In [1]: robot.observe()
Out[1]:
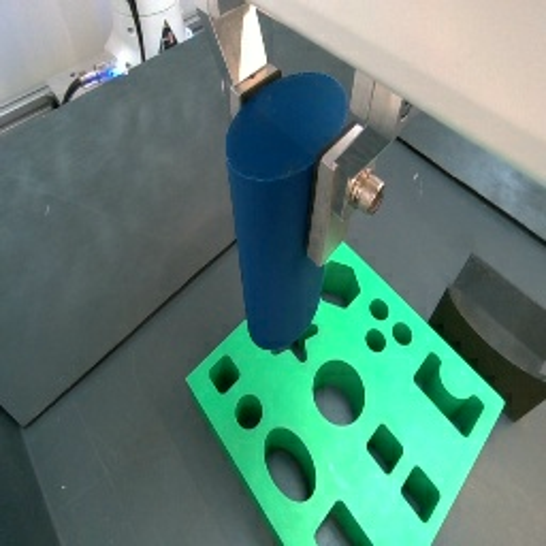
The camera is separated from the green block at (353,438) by 31.3 cm.
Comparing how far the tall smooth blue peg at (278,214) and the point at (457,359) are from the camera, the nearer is the tall smooth blue peg at (278,214).
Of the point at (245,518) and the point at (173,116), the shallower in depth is the point at (245,518).
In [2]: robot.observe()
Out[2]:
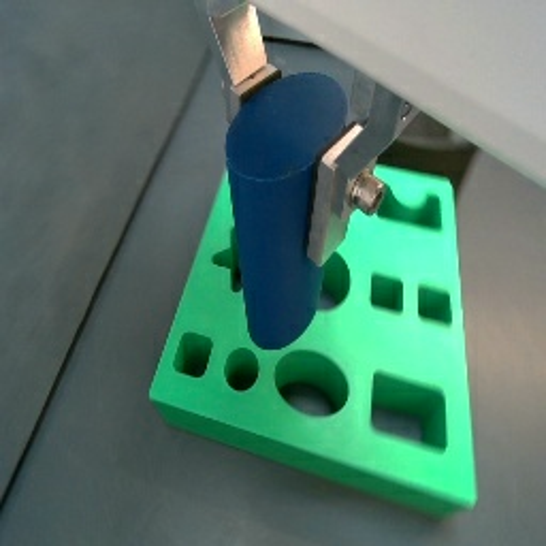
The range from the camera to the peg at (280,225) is 12.7 cm.
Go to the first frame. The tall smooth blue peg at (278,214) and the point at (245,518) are 28.4 cm apart.
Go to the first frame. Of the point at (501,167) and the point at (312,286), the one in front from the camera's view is the point at (312,286).
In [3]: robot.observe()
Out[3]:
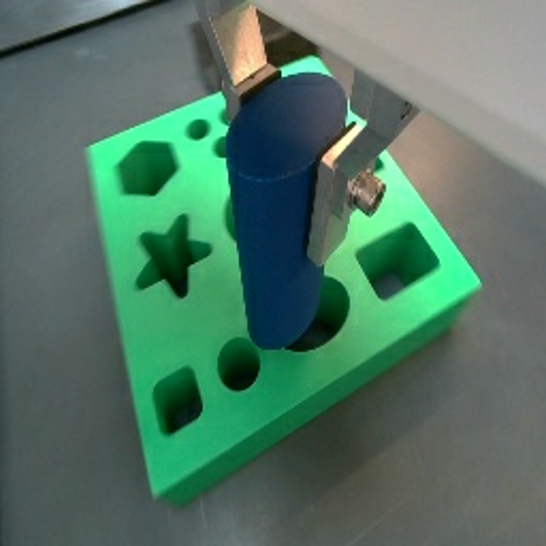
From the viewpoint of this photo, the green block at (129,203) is 26.1 cm away.
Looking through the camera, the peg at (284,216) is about 12.0 cm away.
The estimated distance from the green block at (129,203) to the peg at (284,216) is 18.3 cm.
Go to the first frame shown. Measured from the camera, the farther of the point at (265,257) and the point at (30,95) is the point at (30,95).
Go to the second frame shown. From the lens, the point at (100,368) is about 31.0 cm away.
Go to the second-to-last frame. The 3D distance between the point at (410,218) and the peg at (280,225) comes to 25.1 cm.
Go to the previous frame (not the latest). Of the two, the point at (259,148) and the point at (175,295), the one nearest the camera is the point at (259,148).
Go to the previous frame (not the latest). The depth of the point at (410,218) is 33.4 cm.
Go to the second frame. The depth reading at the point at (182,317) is 27.5 cm.
